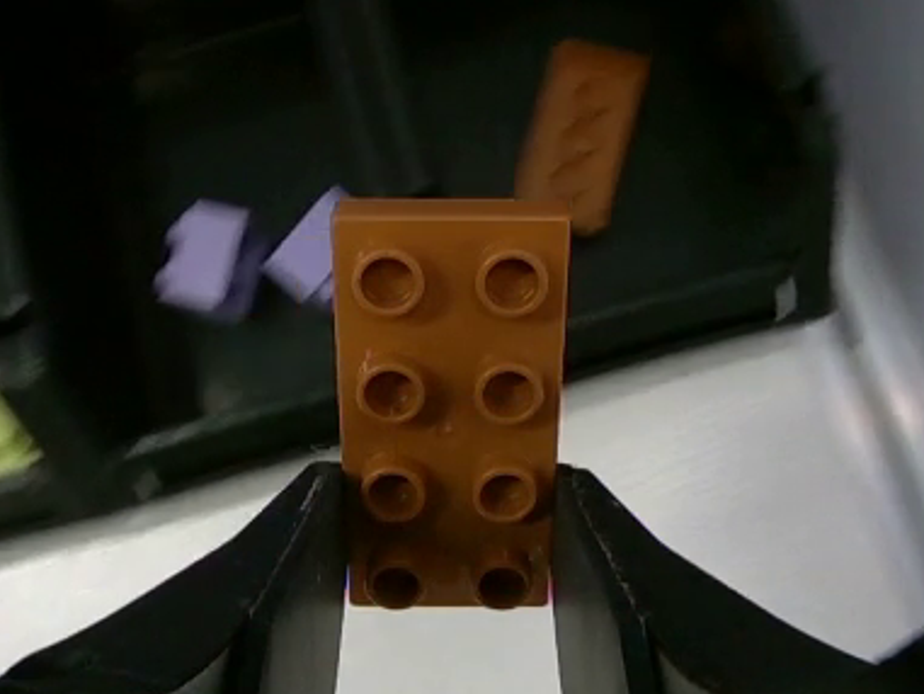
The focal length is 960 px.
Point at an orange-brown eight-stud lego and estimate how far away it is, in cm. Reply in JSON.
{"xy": [447, 285], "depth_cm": 12.9}
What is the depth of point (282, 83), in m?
0.36
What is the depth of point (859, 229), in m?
0.34
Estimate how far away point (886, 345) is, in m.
0.33
